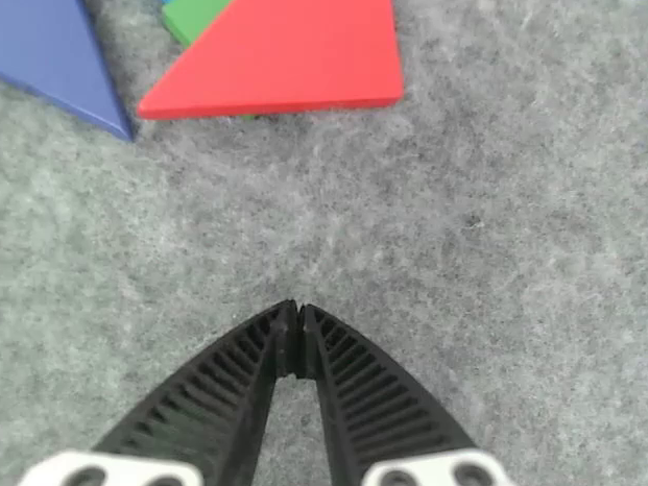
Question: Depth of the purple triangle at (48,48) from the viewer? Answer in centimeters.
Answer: 11.7 centimeters

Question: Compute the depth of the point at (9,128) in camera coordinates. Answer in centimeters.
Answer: 12.2 centimeters

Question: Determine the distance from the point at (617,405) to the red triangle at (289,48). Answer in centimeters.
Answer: 15.1 centimeters

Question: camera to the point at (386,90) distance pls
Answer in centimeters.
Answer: 12.7 centimeters

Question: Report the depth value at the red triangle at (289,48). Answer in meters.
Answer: 0.121 meters

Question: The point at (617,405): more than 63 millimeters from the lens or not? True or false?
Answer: True

